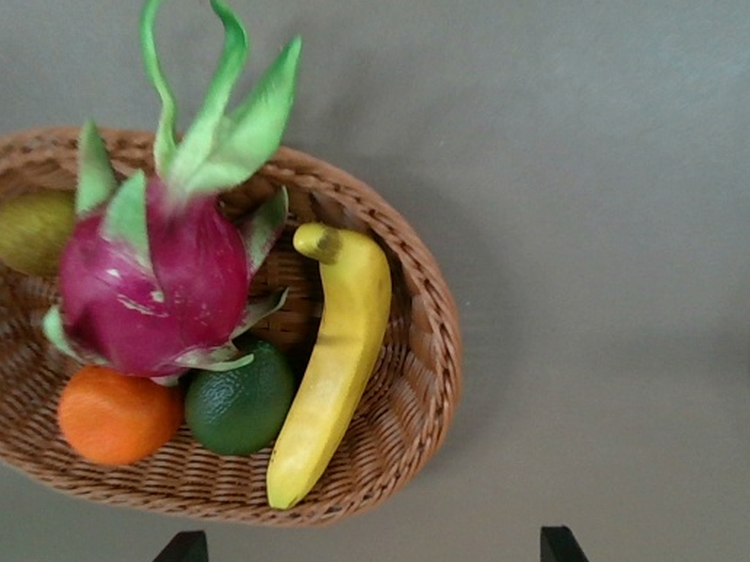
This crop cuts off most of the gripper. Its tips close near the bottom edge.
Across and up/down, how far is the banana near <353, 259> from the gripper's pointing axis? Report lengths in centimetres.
left: 2.0 centimetres / up: 8.3 centimetres
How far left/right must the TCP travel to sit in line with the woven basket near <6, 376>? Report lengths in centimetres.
left: 26.1 centimetres
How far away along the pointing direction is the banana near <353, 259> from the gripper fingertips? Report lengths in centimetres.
15.6 centimetres
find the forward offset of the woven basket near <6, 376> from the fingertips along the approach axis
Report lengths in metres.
0.218 metres
